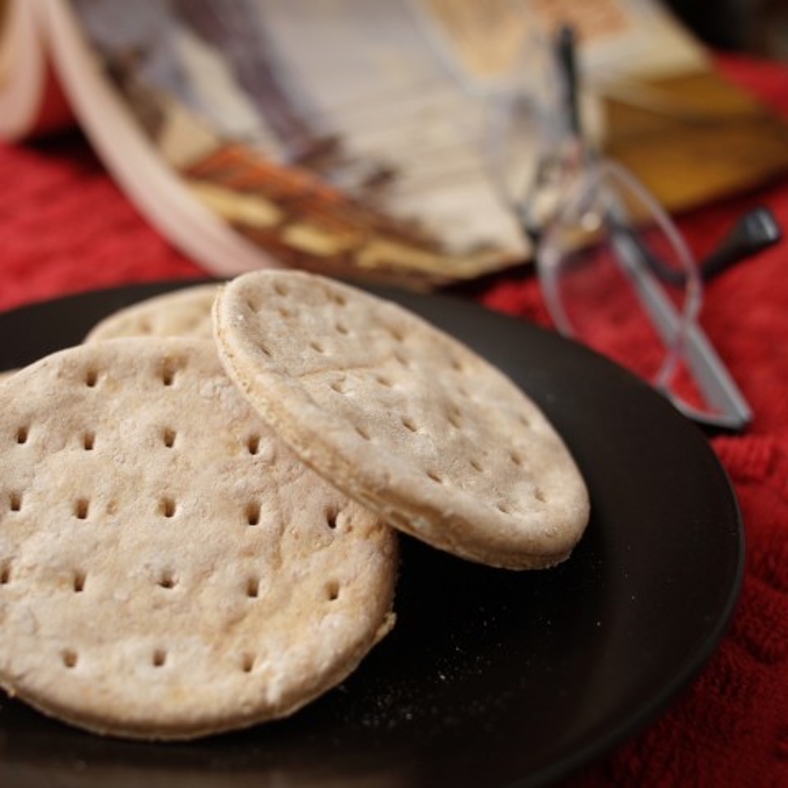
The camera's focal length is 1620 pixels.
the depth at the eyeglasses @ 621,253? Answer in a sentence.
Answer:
The eyeglasses @ 621,253 appears at a camera distance of 445 mm.
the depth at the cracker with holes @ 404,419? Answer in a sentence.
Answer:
The cracker with holes @ 404,419 appears at a camera distance of 300 mm.
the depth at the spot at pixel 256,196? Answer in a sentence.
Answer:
The spot at pixel 256,196 appears at a camera distance of 456 mm.
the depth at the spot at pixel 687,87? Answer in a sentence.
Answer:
The spot at pixel 687,87 appears at a camera distance of 576 mm.
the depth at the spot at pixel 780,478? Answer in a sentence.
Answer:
The spot at pixel 780,478 appears at a camera distance of 356 mm.
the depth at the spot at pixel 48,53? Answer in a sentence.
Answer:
The spot at pixel 48,53 appears at a camera distance of 480 mm.
